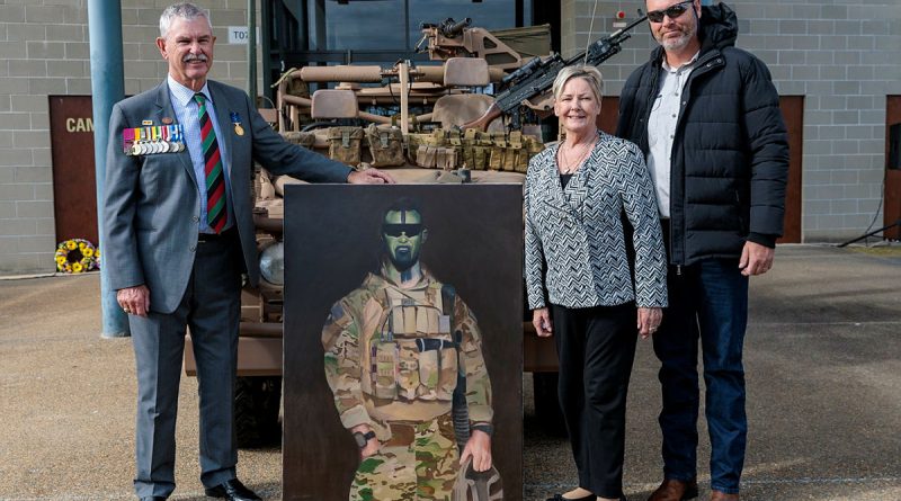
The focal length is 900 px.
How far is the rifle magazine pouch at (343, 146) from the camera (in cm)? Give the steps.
Edges: (346, 126), (346, 164)
Real size ≈ 19.7 cm
Size in the image = 164 − 126 = 38 px
Depth = focal length × real size ÷ size in the image = 900 × 19.7 ÷ 38 = 466.6 cm
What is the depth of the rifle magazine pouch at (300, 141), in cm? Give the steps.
Edges: (280, 133), (315, 142)
Real size ≈ 18.6 cm
Size in the image = √((315 − 280)² + (142 − 133)²) = 36 px
Depth = focal length × real size ÷ size in the image = 900 × 18.6 ÷ 36 = 465.0 cm
